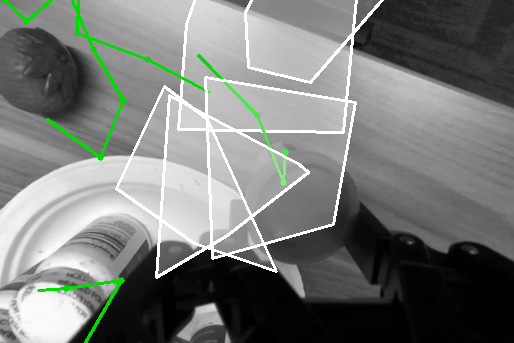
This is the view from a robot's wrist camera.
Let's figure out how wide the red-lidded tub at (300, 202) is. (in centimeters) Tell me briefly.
For the red-lidded tub at (300, 202), the width is 4.9 centimetres.
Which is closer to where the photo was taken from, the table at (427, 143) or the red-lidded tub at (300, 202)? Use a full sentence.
Comparing the table at (427, 143) and the red-lidded tub at (300, 202), the smaller distance from the camera belongs to the red-lidded tub.
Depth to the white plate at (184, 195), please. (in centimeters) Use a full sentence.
In camera coordinates, the white plate at (184, 195) has a depth of 21.4 centimetres.
